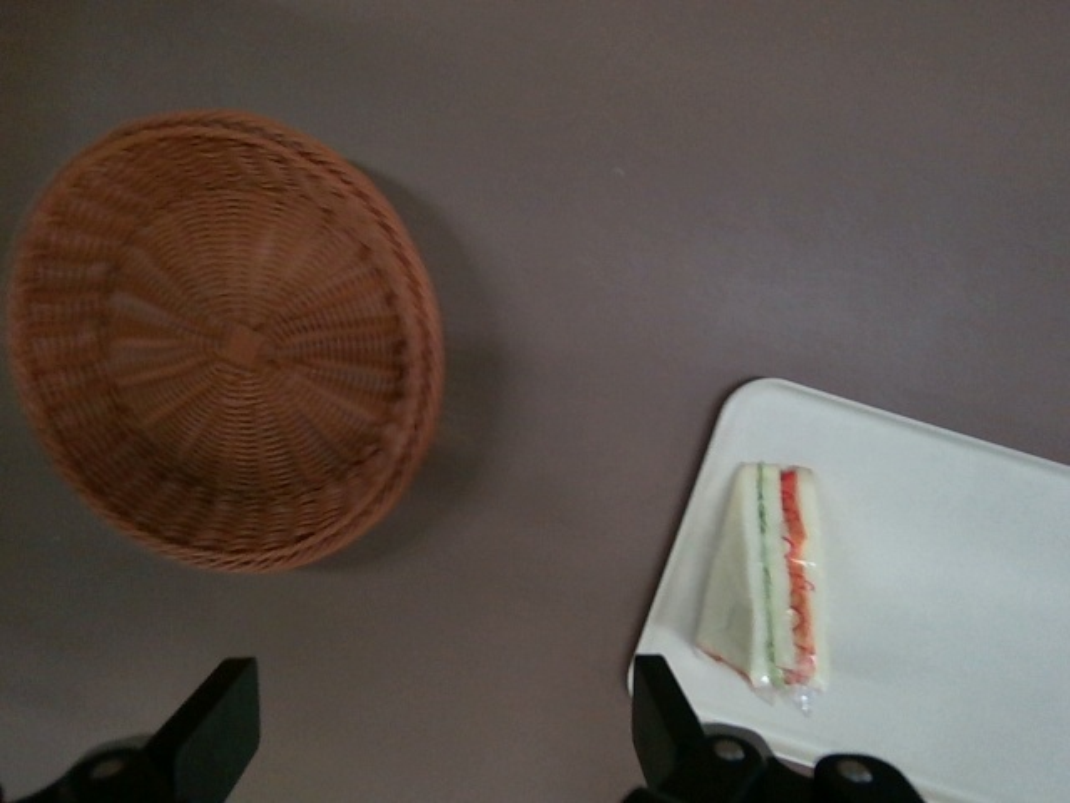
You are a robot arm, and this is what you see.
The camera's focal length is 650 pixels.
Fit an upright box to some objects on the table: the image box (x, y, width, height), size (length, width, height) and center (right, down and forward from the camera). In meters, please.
- brown wicker basket: [8, 110, 435, 462]; [0.281, 0.279, 0.061]; [-0.199, -0.033, 0.436] m

